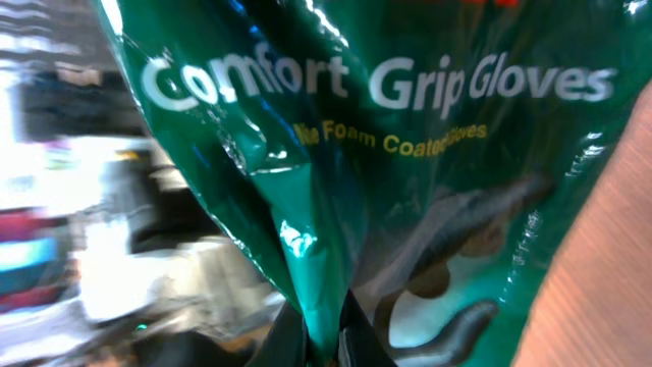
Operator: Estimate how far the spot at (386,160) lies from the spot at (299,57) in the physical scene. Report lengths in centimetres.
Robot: Roughly 3.0 centimetres
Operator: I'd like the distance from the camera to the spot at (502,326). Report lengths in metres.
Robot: Roughly 0.120 metres
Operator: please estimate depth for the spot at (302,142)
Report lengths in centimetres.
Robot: Roughly 7.0 centimetres
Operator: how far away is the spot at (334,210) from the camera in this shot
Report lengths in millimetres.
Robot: Roughly 75 millimetres
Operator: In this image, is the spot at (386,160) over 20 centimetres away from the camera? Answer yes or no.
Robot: No
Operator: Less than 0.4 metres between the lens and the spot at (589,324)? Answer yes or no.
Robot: Yes
